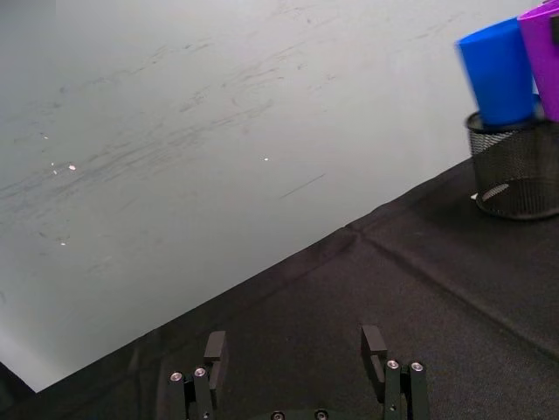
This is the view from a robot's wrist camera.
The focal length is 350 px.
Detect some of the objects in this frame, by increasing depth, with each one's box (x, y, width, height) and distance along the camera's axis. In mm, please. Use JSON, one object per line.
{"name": "blue plastic cup", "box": [458, 18, 77, 107], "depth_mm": 285}
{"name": "black mesh basket", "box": [466, 114, 93, 106], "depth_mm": 315}

